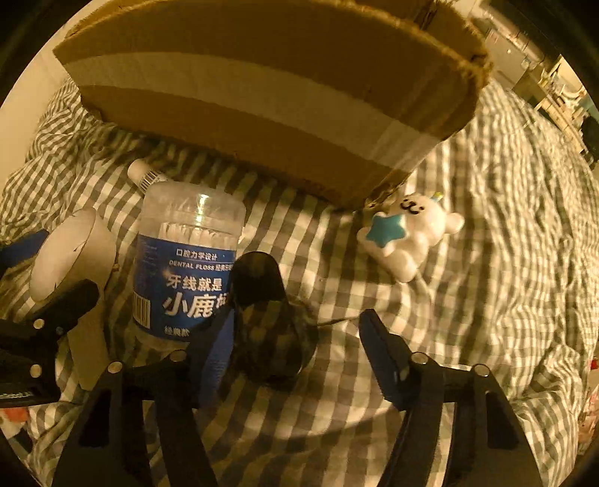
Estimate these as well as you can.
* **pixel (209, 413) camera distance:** 10.9 cm.
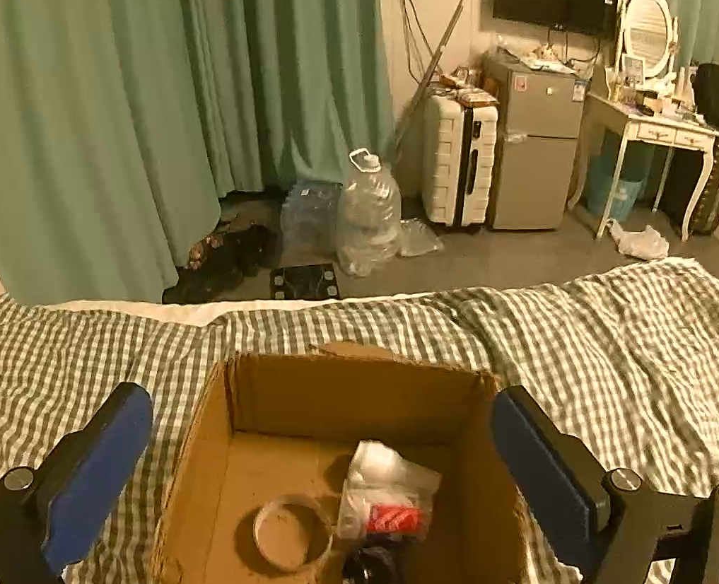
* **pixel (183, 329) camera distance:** 63.9 cm.
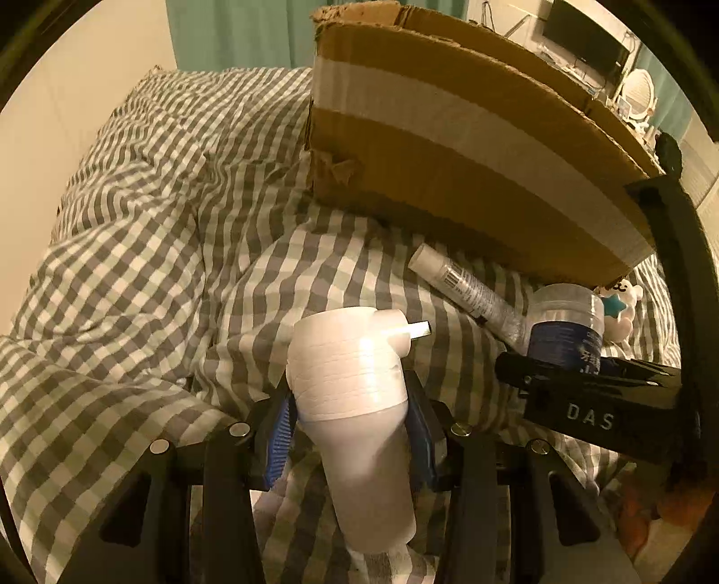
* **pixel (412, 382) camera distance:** 10.7 cm.
